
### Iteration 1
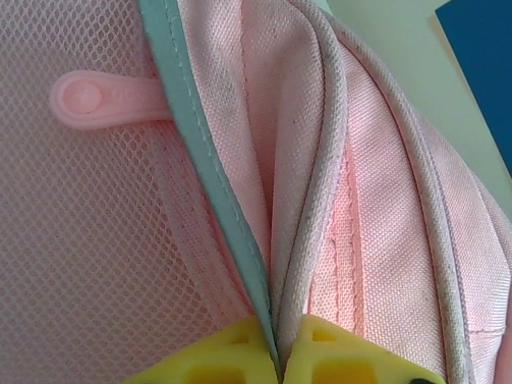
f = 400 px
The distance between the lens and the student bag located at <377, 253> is 11.3 centimeters.
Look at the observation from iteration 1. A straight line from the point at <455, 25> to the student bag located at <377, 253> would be 62.5 centimeters long.
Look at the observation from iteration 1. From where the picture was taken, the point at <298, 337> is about 7.8 centimeters away.

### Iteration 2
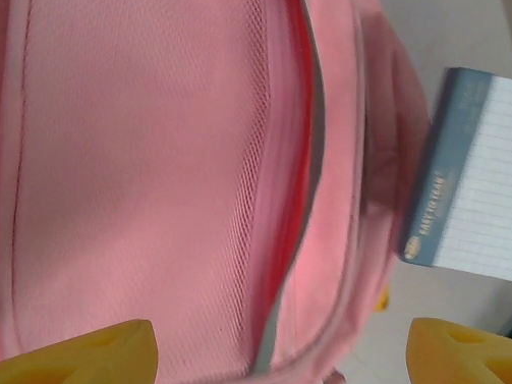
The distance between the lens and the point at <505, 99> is 16.7 centimeters.
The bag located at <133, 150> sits 15.0 centimeters from the camera.
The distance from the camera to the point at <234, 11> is 17.2 centimeters.
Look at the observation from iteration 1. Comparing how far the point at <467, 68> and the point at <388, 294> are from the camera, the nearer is the point at <388, 294>.
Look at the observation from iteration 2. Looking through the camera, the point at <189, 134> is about 16.2 centimeters away.
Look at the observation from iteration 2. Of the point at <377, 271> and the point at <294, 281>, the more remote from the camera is the point at <377, 271>.
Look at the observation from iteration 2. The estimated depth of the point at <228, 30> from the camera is 17.1 centimeters.
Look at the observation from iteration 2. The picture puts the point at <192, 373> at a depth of 15.8 centimeters.
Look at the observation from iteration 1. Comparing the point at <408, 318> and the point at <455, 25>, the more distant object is the point at <455, 25>.
